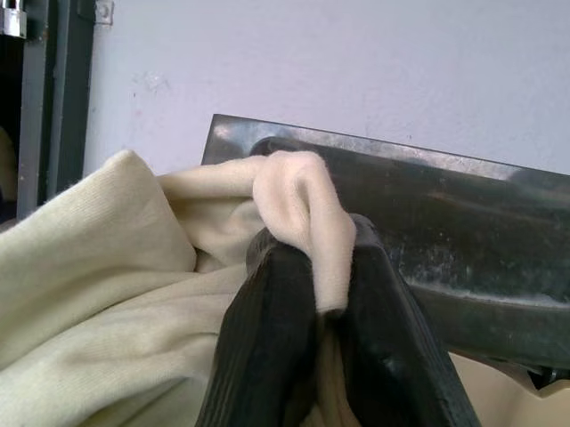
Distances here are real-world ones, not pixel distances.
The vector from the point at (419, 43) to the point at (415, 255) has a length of 0.343 meters.
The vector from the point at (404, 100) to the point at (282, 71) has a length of 0.197 meters.
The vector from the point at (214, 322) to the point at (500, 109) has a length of 0.561 meters.
